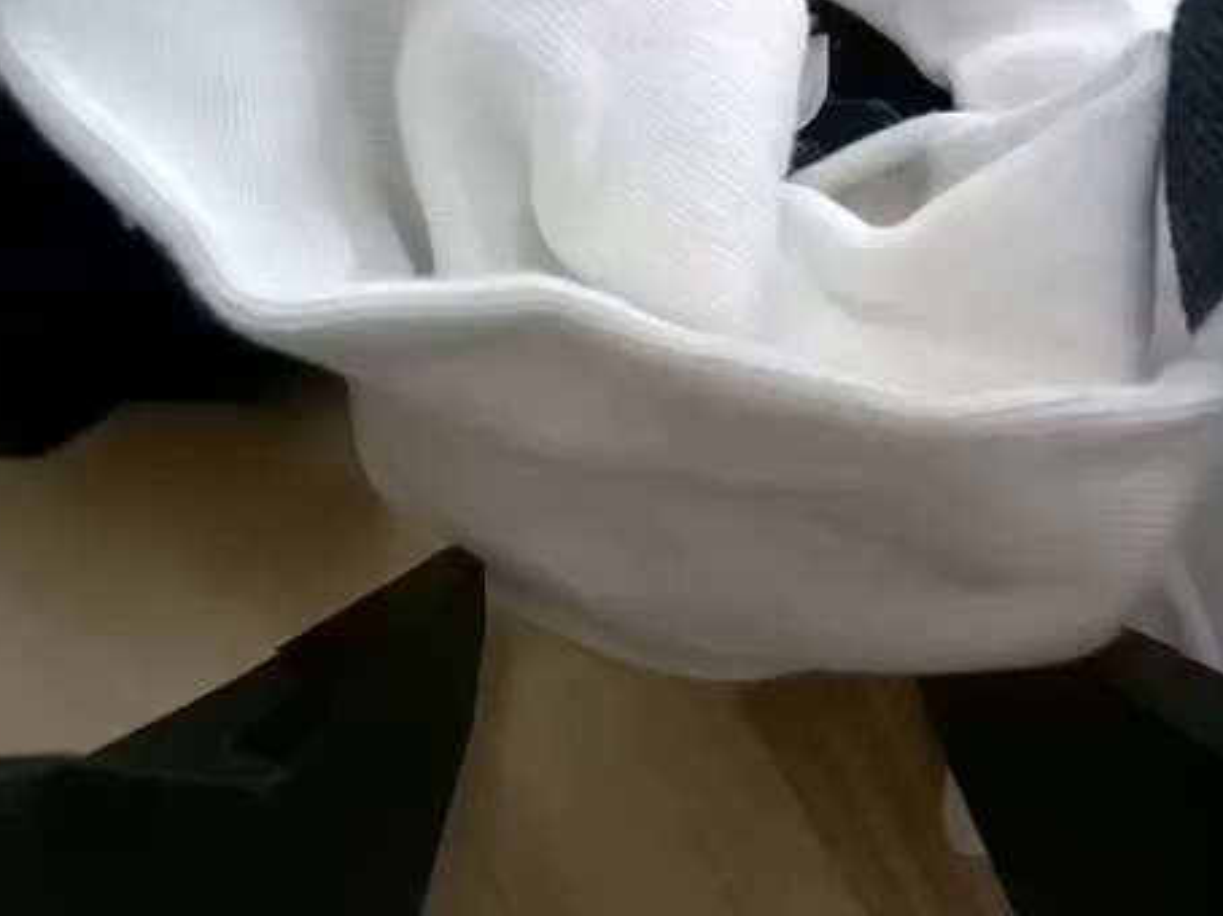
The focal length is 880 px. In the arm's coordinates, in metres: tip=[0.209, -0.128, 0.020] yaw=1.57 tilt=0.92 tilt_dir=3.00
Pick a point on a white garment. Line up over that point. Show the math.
White garment: pixel (793, 432)
Going straight down, the gripper lands at: (691, 591)
Error right in the image ≈ -0.006 m (as if seen from straight overhead; perspective puts the point's pixel right of the landing spot)
Error up in the image ≈ -0.008 m (as if seen from straight overhead; perspective puts the point's pixel above the landing spot)
Image right, in the arm's axes = (cos(yaw), sin(yaw)) = (cos(1.57), sin(1.57)) = (0.001, 1.000)
Image up, in the arm's axes = (-sin(yaw), cos(yaw)) = (-1.000, 0.001)
Move = error right × image right + error up × image up = -0.006 × (0.001, 1.000) + (-0.008) × (-1.000, 0.001) = (0.008, -0.006) m
New position = tip + move = (0.209, -0.128) + (0.008, -0.006) = (0.217, -0.134) m
Length of the move = √(0.008² + (-0.006)²) = 0.010 m
Lined up before the move (within 0.02 m)? 0.010 < 0.02, so yes
